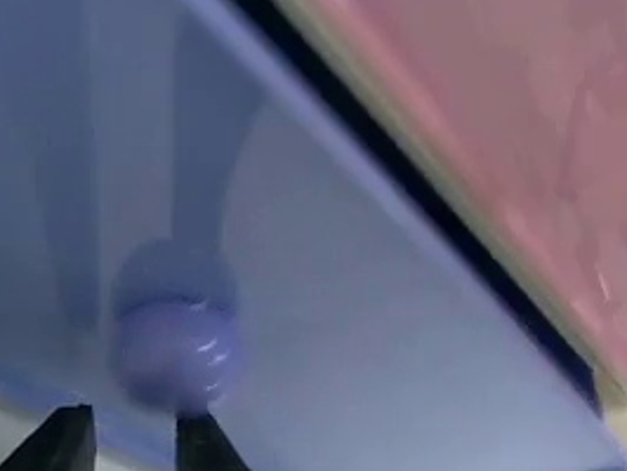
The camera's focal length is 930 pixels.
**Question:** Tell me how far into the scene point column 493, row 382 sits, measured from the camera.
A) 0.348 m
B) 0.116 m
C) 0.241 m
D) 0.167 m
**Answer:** D

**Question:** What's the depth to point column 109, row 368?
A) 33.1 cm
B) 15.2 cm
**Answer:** B

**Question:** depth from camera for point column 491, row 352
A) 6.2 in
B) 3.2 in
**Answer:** A

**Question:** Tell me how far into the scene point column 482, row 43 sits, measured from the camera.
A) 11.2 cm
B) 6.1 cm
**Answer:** A

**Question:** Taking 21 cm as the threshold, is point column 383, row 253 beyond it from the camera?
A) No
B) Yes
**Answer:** A

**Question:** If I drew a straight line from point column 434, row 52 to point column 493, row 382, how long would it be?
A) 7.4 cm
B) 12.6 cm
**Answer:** A

